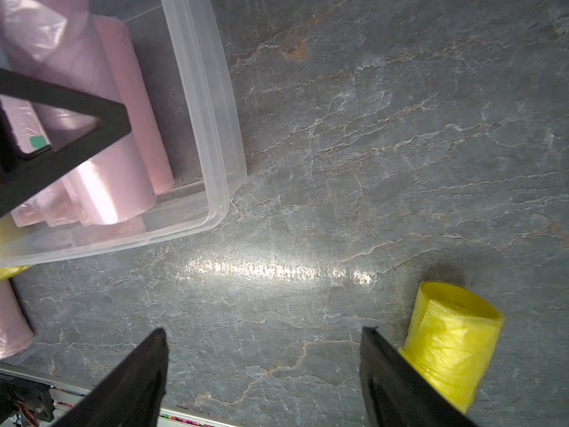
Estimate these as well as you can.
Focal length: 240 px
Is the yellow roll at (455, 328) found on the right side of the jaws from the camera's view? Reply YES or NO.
YES
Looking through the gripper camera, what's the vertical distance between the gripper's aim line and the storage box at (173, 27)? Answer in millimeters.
up: 110 millimeters
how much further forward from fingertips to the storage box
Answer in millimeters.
84 millimeters
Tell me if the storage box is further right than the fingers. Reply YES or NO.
NO
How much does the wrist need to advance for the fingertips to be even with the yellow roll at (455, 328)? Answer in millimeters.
55 millimeters
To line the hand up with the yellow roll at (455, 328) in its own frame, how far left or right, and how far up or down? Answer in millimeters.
right: 137 millimeters, down: 59 millimeters
